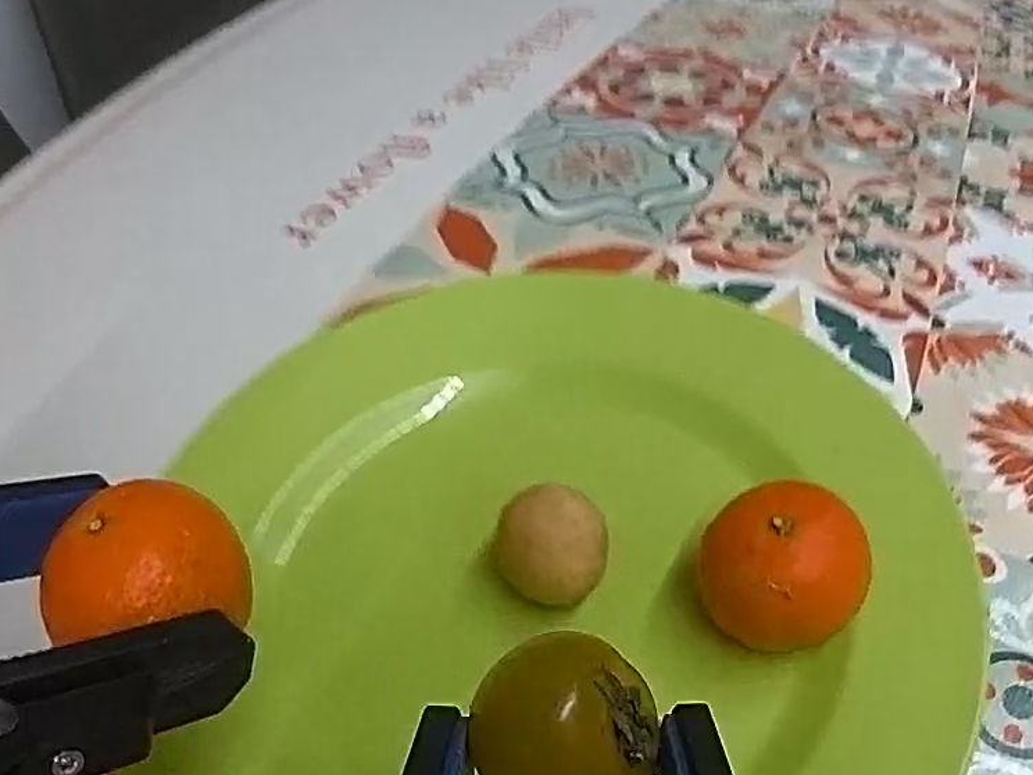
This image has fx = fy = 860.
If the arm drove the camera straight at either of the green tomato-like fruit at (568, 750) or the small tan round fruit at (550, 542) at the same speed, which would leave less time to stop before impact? The green tomato-like fruit.
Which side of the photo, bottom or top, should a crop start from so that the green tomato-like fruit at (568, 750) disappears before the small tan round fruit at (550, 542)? Bottom.
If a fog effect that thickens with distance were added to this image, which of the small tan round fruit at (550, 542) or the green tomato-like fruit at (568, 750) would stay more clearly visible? The green tomato-like fruit.
